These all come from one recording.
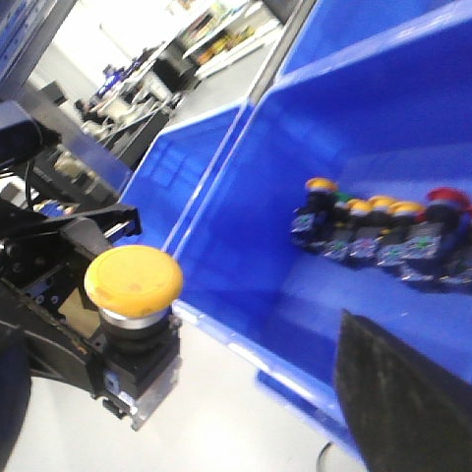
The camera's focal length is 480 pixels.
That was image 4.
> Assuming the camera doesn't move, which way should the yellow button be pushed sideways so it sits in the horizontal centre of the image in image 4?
Right.
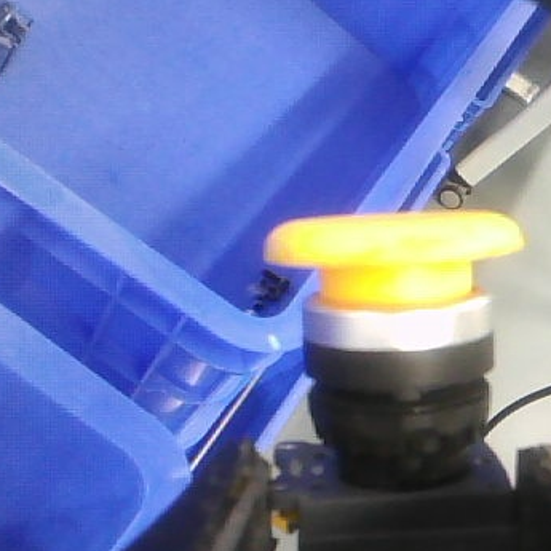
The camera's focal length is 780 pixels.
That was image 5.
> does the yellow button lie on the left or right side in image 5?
Right.
